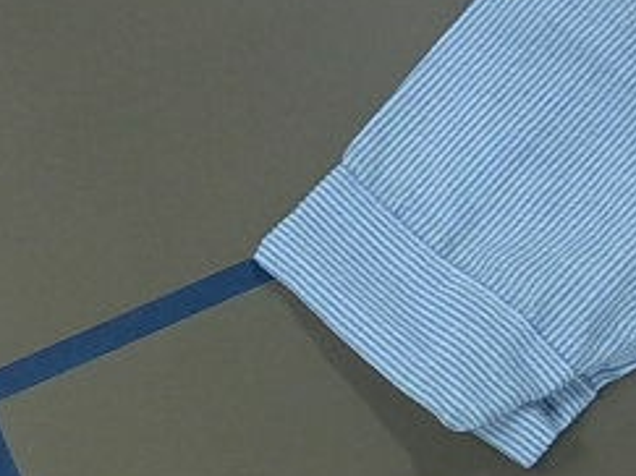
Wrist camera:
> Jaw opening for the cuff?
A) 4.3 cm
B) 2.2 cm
A) 4.3 cm
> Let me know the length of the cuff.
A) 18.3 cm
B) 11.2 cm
B) 11.2 cm
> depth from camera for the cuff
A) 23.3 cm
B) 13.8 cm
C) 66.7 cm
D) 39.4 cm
D) 39.4 cm
